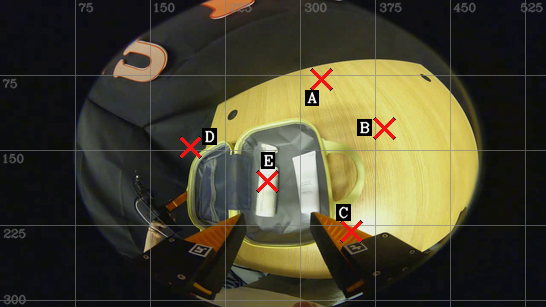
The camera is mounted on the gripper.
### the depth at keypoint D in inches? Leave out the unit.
21

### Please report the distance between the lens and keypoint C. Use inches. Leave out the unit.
4

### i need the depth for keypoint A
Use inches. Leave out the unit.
15

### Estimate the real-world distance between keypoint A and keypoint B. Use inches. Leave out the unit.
11

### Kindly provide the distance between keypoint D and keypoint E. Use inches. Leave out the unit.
17

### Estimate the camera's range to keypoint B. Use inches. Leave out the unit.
10

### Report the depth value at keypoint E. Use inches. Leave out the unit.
12

